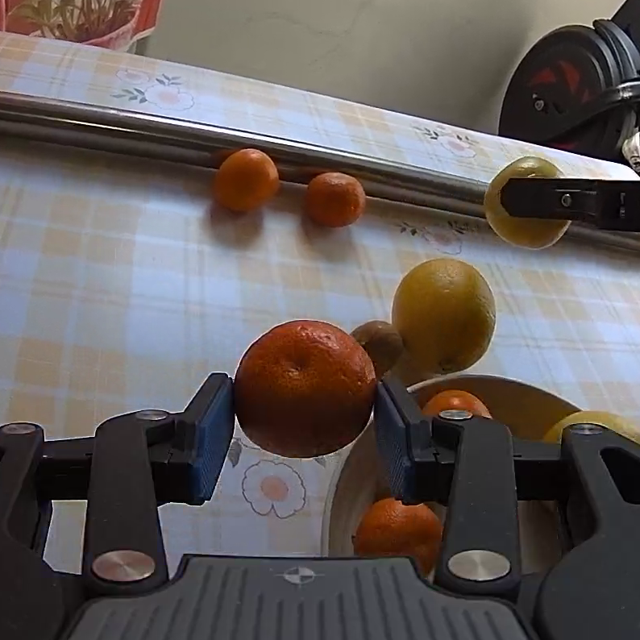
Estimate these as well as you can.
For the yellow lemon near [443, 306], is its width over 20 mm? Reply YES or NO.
YES.
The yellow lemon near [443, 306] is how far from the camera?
Close to 0.286 m.
